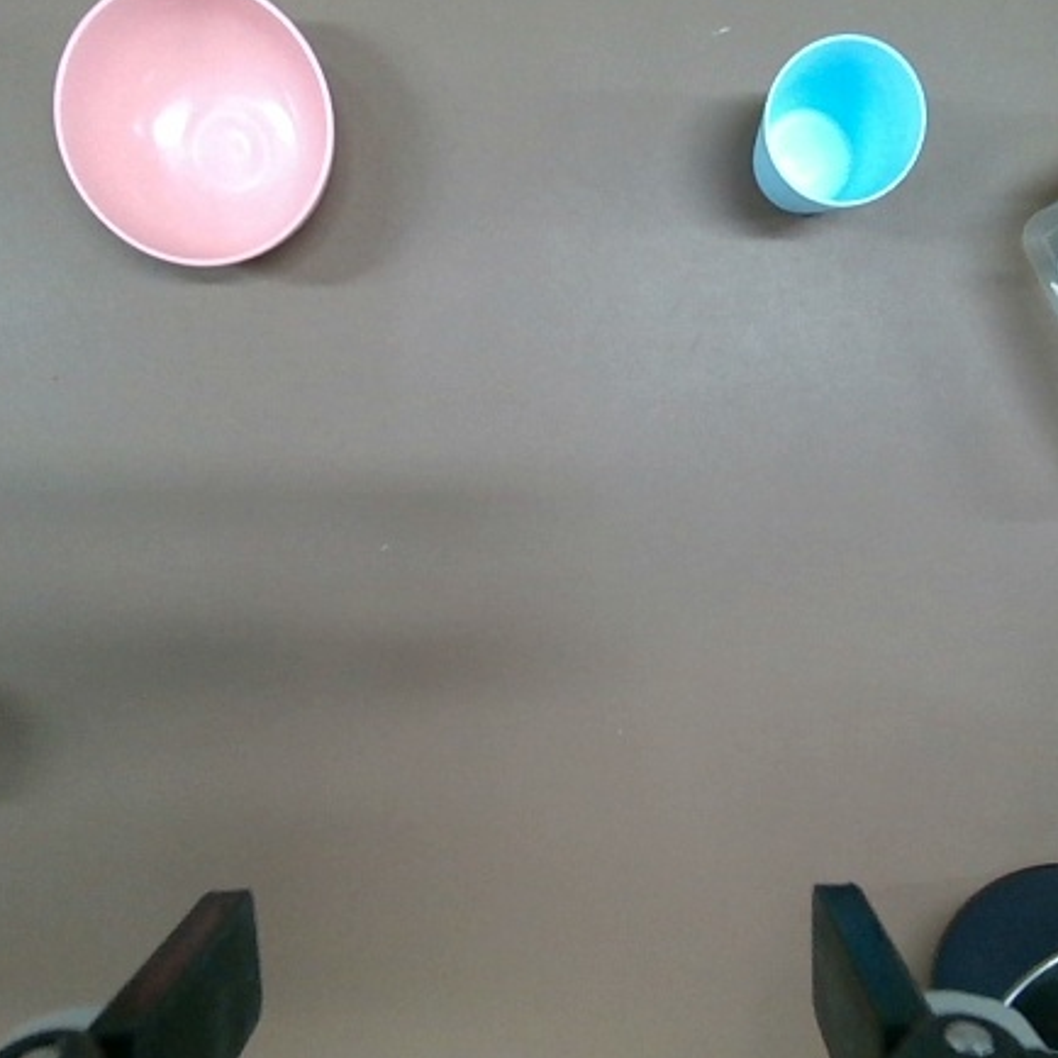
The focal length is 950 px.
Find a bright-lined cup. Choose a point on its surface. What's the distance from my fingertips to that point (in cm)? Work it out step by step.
Where the fingertips would meet: pixel (538, 898), depth ≈ 16.4 cm
Bright-lined cup: pixel (842, 135), depth ≈ 50.7 cm
Ahead = object depth − fingertip depth = 50.7 − 16.4 = 34.3 cm
Right of the fingertips ≈ 14.1 cm
Down from the fingertips ≈ -28.7 cm
Distance = √(ahead² + right² + down²) = √(34.3² + 14.1² + (-28.7)²) = 46.9 cm
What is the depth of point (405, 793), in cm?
57.7
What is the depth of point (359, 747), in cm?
57.0
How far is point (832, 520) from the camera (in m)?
0.553
